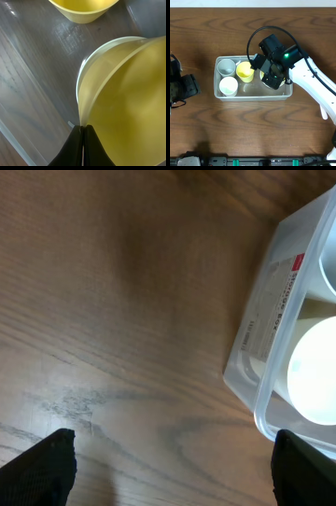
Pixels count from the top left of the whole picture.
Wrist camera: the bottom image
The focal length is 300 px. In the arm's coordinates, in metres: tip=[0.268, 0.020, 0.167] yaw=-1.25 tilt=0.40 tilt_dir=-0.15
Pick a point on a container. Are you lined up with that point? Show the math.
Container: pixel (270, 310)
Where the gripper would land: (128, 357)
Error right in the picture ≈ 0.104 m
Error up in the picture ≈ 0.043 m
Picture right, in the arm's axes = (cos(yaw), sin(yaw)) = (cos(-1.25), sin(-1.25)) = (0.315, -0.949)
Picture up, in the arm's axes = (-sin(yaw), cos(yaw)) = (0.949, 0.315)
Move = error right × picture right + error up × picture up = 0.104 × (0.315, -0.949) + 0.043 × (0.949, 0.315) = (0.074, -0.085) m
New position = tip + move = (0.268, 0.020) + (0.074, -0.085) = (0.342, -0.065) m
Distance to move = √(0.074² + (-0.085)²) = 0.113 m
Lined up (within 0.02 m)? 0.113 ≥ 0.02, so no
